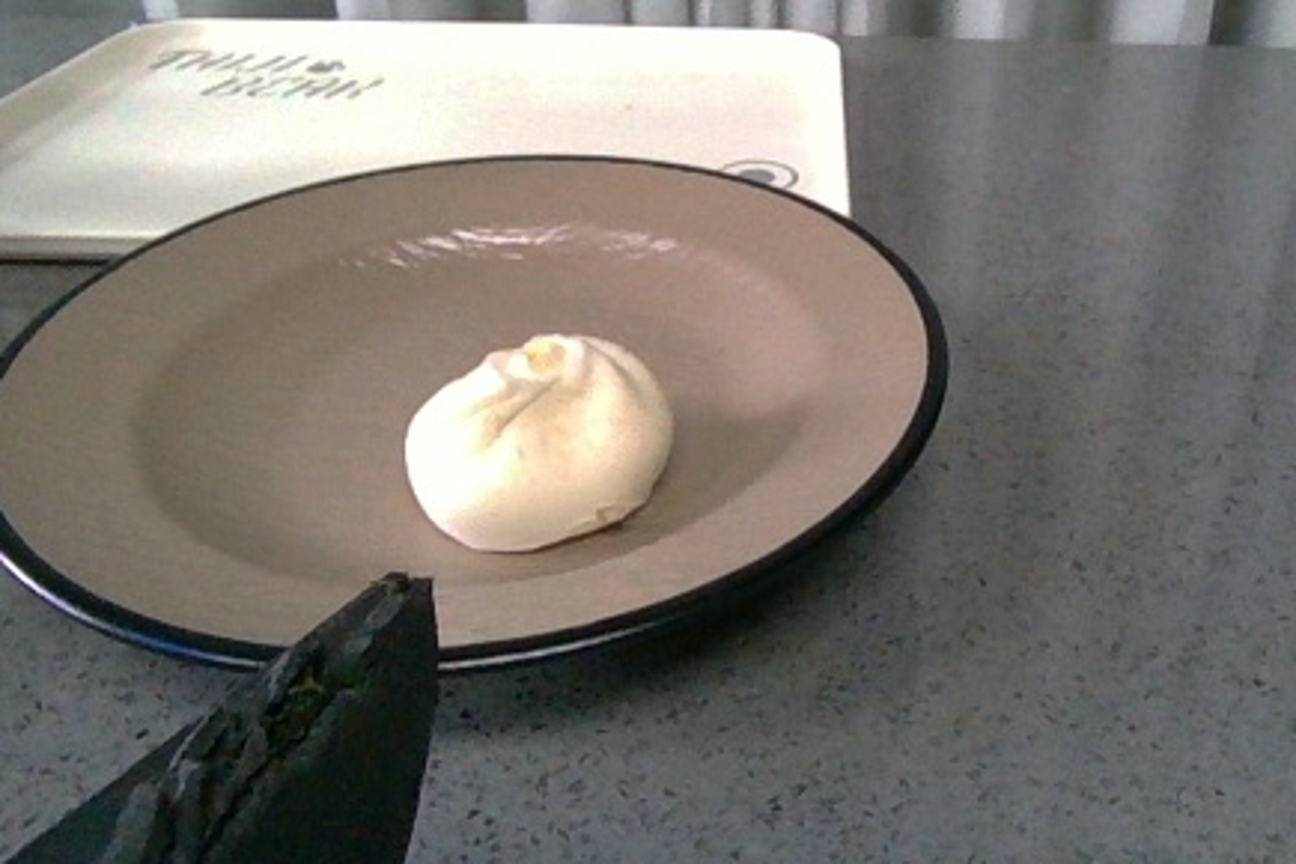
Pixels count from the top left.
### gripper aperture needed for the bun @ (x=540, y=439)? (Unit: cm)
Roughly 5.9 centimetres.

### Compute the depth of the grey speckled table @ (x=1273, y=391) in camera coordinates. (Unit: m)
Its depth is about 0.370 metres.

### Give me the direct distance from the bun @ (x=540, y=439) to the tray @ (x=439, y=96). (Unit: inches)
Best guess: 15.4 inches.

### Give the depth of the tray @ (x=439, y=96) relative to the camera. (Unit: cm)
Roughly 58.8 centimetres.

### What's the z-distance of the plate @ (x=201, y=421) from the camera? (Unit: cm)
The depth is 29.1 centimetres.

